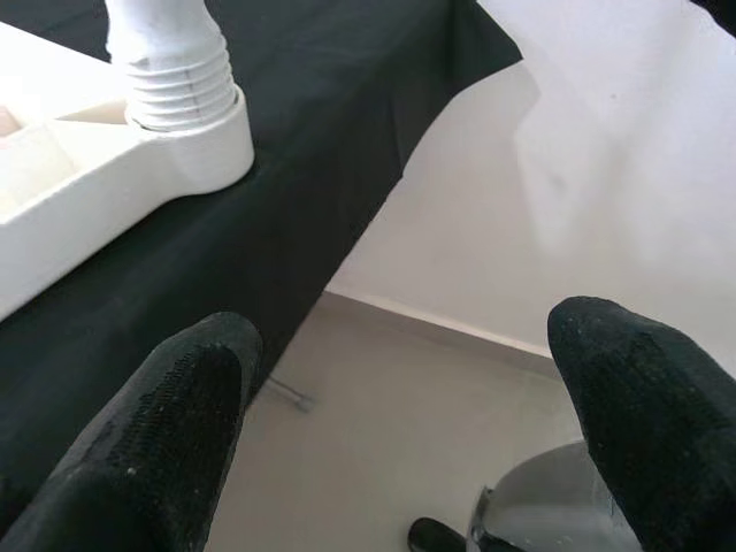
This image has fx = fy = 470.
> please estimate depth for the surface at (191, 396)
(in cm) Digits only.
7.1
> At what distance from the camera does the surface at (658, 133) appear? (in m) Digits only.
0.521
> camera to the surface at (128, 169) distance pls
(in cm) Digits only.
21.7
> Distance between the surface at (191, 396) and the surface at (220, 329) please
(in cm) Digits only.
1.8
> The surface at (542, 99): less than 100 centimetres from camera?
Yes.
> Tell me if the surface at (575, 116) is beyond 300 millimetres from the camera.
Yes.
